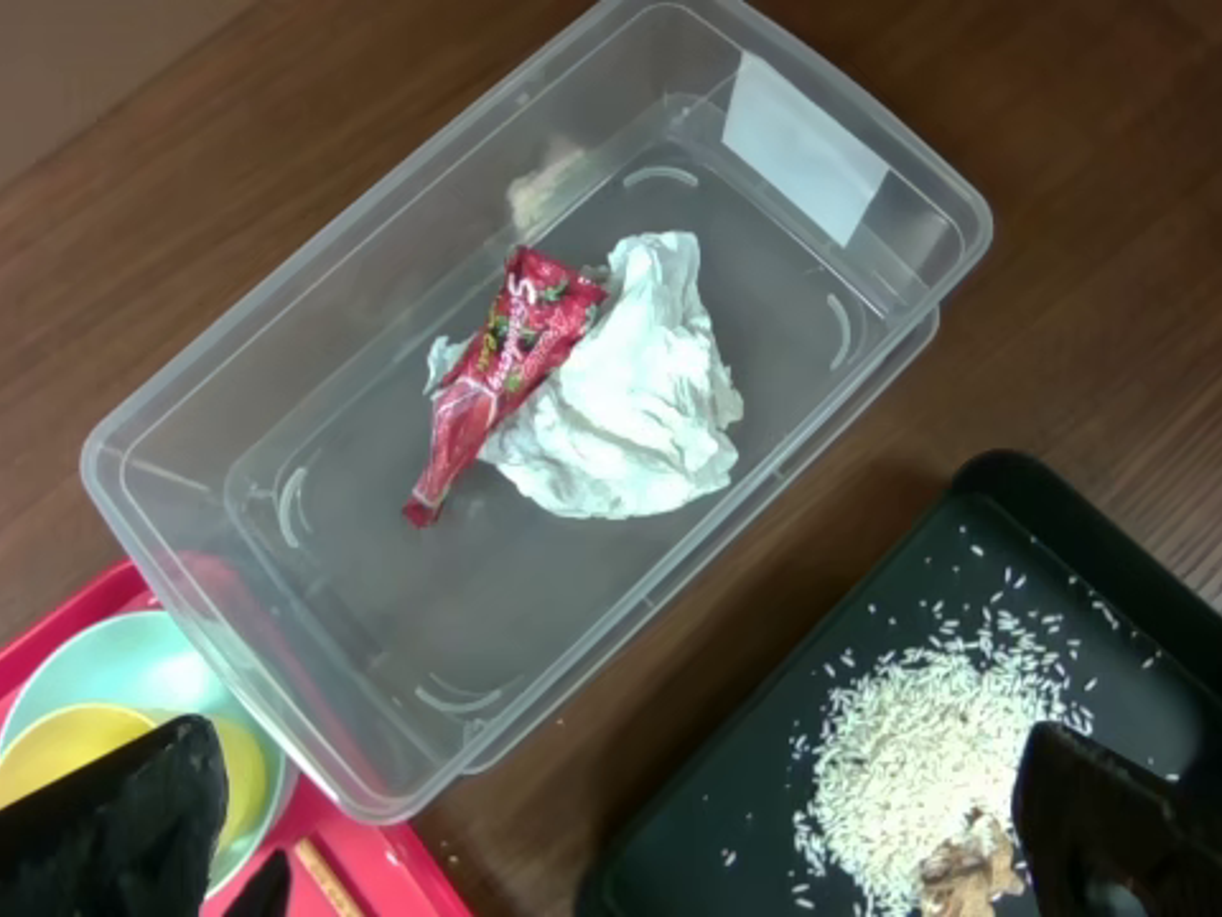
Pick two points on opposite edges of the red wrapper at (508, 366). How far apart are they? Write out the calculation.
True size ≈ 13.9 cm
Edge pixels: (418, 526), (565, 266)
Size in pixels = √((565 - 418)² + (526 - 266)²) = 299 px
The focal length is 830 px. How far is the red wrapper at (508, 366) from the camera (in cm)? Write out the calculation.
Distance = focal length · true size / size in pixels = 830 · 13.9 / 299 = 38.6 cm
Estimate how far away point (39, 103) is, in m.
0.469
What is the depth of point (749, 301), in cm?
41.9
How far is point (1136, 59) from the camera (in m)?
0.449
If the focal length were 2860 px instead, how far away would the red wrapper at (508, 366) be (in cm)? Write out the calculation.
Distance = focal length · true size / size in pixels = 2860 · 13.9 / 299 = 133.0 cm
